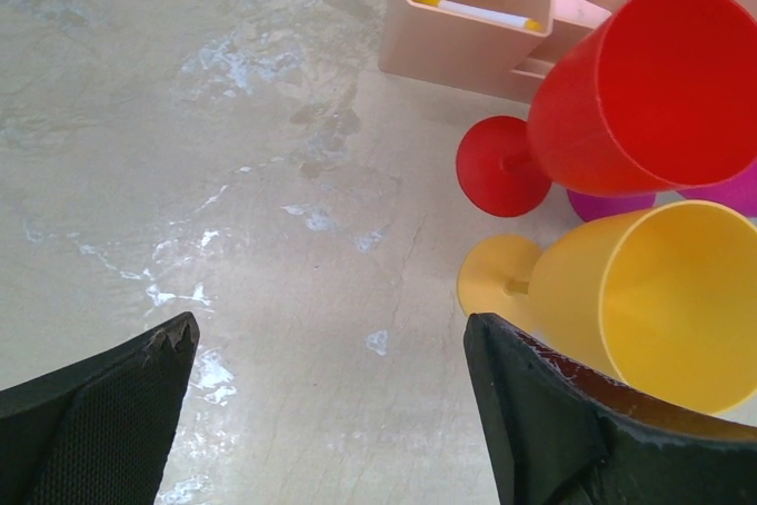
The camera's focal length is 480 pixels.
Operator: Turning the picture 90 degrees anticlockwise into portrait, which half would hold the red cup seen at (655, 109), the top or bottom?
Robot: Top
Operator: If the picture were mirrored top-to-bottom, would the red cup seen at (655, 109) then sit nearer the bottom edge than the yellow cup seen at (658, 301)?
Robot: Yes
